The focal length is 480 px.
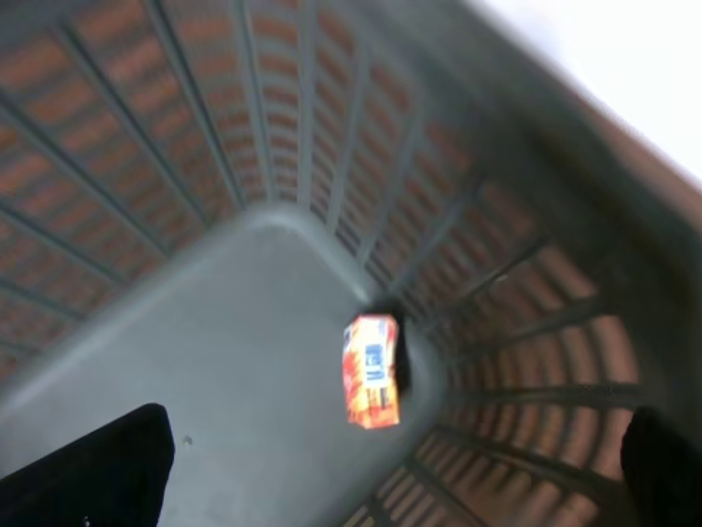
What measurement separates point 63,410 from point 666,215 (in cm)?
38.7

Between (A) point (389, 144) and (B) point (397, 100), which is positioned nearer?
(B) point (397, 100)

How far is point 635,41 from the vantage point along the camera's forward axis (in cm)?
41.4

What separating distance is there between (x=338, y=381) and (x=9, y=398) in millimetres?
230

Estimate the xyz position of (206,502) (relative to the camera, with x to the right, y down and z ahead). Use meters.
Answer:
(-0.100, 0.167, 0.339)

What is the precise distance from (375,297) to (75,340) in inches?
8.76

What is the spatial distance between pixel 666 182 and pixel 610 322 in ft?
1.246

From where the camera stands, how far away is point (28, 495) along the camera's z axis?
0.067 m

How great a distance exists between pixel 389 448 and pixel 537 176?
0.817ft

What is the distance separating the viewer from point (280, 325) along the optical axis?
37.3cm

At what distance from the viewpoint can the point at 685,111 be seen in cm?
42.5

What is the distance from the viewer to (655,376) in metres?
0.159

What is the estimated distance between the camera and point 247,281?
1.252 ft

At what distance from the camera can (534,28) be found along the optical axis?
48.4 cm

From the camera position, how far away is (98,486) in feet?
0.264

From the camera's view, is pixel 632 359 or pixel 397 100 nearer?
pixel 632 359

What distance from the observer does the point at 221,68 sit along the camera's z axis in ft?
0.742

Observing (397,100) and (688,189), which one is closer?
(397,100)

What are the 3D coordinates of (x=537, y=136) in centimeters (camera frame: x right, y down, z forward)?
(6.4, -4.3, 15.7)

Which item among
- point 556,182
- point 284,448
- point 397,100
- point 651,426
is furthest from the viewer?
point 284,448

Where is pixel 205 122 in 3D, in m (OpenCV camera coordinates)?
(-0.076, -0.074, 0.257)

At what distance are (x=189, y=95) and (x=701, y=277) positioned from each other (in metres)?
0.225

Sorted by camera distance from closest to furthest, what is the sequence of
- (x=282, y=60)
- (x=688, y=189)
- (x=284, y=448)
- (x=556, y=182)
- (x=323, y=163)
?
(x=556, y=182) → (x=282, y=60) → (x=323, y=163) → (x=284, y=448) → (x=688, y=189)
